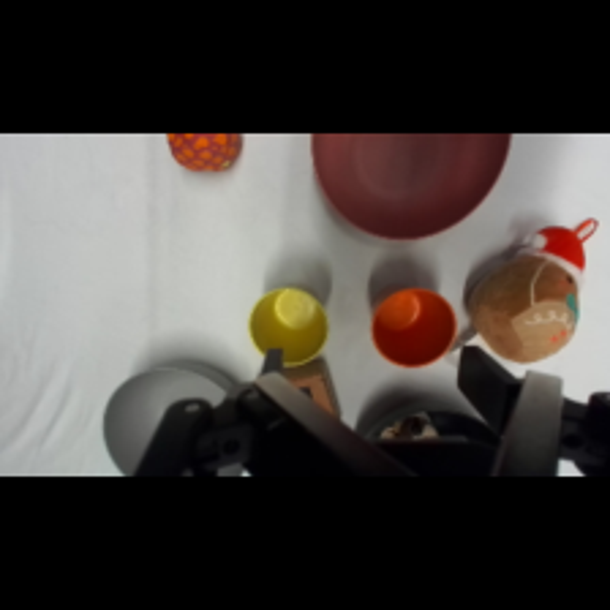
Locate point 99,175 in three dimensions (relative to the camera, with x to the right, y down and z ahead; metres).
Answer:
(-0.236, -0.153, 0.376)

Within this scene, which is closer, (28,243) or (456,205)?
(456,205)

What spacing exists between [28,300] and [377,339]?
43.6cm

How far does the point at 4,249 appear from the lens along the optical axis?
404 millimetres

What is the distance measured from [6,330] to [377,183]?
502mm

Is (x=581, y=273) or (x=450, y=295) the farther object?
(x=450, y=295)

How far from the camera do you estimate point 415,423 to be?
1.306ft

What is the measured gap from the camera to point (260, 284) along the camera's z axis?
0.394 m

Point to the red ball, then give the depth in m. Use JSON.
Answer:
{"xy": [205, 148], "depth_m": 0.315}

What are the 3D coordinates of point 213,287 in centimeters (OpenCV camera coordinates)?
(-11.2, -2.7, 39.9)

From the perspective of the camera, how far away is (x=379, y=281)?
1.258 feet

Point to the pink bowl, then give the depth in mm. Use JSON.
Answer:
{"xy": [409, 178], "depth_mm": 354}

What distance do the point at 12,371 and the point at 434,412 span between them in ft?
1.814

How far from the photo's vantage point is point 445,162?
34.6 centimetres

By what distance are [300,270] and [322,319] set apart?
0.216 ft

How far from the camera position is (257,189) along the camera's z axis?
1.211ft

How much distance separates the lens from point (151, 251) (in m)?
0.394

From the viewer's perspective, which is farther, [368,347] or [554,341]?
[368,347]

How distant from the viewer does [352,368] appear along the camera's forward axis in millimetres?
410
